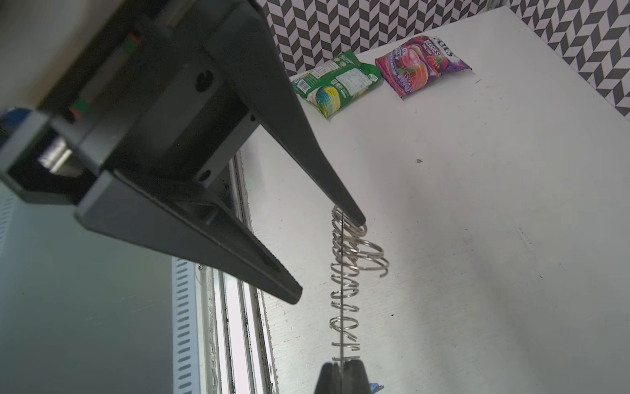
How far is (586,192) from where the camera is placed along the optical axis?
404 mm

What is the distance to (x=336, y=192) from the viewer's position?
115 millimetres

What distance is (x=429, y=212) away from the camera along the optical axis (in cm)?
42.7

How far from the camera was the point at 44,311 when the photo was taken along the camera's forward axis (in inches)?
17.56

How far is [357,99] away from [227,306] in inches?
17.84

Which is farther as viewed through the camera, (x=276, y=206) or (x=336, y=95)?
(x=336, y=95)

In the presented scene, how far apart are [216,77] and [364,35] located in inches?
24.89

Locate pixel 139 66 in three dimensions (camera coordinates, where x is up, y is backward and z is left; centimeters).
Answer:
(3.7, -8.7, 5.3)

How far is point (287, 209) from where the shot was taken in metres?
0.470

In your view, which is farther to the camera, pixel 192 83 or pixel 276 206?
pixel 276 206

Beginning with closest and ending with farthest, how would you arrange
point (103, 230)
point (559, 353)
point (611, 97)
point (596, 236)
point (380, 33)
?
1. point (103, 230)
2. point (559, 353)
3. point (596, 236)
4. point (611, 97)
5. point (380, 33)

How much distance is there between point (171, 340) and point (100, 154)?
40.5 centimetres

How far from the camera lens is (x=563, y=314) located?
32.7cm

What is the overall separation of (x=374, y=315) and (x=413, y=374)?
0.083 m

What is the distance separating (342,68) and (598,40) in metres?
0.459

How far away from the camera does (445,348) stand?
0.331m

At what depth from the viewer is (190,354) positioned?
14.89 inches

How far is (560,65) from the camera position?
21.42 inches

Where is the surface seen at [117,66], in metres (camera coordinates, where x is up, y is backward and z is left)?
(0.037, -0.087, 0.060)

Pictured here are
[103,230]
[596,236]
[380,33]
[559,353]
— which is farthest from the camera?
[380,33]

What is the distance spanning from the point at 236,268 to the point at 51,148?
6.9 cm

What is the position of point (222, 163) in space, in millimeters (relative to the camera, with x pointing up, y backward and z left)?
(16, -144, 48)

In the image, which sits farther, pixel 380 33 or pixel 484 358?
pixel 380 33
